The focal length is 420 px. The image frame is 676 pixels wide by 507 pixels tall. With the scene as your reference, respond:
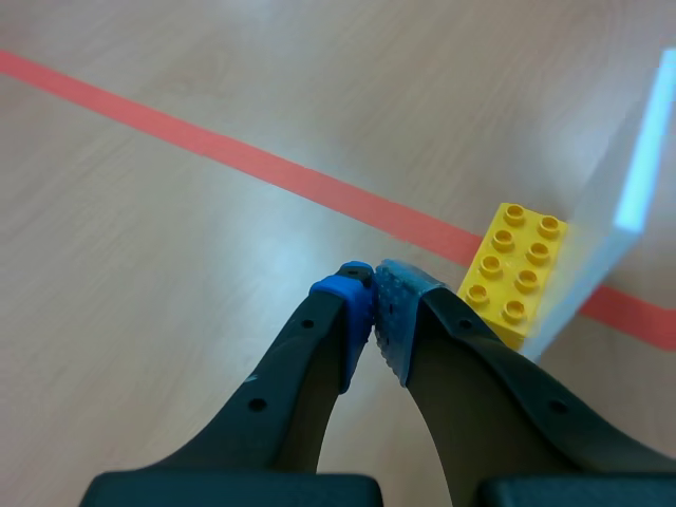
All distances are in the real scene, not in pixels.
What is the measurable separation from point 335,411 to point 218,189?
0.484 ft

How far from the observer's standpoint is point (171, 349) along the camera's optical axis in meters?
0.200

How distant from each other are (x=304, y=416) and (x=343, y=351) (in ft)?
0.108

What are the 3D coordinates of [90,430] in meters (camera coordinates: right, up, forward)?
(-0.112, -0.076, 0.183)

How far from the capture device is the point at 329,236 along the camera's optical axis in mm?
226

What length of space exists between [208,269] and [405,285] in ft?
0.473

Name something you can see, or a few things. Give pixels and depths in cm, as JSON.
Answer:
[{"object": "yellow brick", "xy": [511, 271], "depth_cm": 18.6}]

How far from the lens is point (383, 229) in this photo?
0.226 meters

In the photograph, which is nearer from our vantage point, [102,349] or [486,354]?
[486,354]

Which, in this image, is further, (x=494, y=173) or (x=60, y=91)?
(x=60, y=91)

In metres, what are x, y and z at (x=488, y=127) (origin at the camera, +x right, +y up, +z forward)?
(0.092, 0.084, 0.260)

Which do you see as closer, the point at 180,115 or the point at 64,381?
the point at 64,381

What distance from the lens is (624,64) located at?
281 mm

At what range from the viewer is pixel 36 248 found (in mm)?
237

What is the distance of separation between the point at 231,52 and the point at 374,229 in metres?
0.205

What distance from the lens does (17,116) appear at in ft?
0.987

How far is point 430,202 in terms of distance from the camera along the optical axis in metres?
0.233

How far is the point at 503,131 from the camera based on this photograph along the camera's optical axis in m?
0.257
